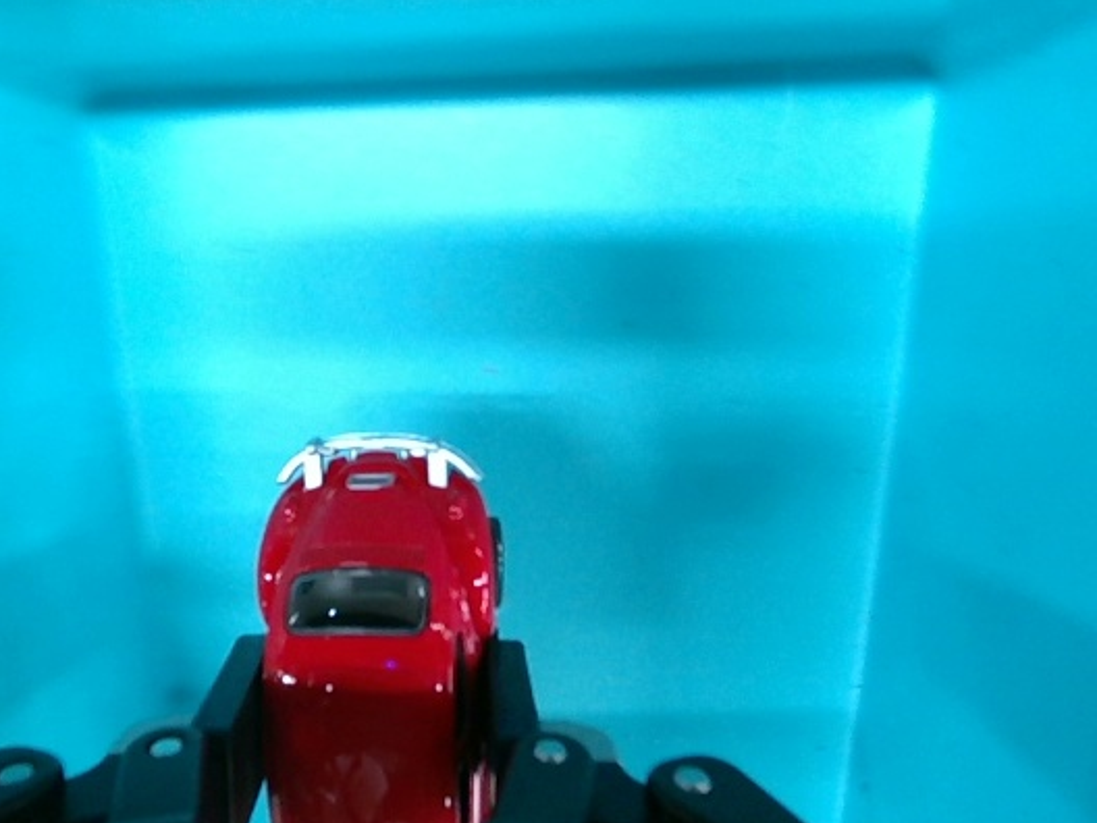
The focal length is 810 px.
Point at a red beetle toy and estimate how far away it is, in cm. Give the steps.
Position in the image: (379, 576)
Opposite edges: (264, 661), (483, 661)
Size in the image = 483 - 264 = 219 px
Physical size: about 3.8 cm
Depth = focal length * physical size / size in the image = 810 * 3.8 / 219 = 14.1 cm
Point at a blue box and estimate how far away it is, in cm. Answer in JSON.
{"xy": [678, 204], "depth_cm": 20.5}
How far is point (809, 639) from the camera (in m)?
0.236
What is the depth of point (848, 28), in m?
0.153
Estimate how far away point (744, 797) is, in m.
0.104
